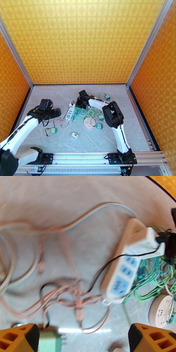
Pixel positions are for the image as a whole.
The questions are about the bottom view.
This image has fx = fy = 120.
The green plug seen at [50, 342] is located 4.9 inches from the end effector's fingertips.
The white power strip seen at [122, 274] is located 6.0 inches from the end effector's fingertips.
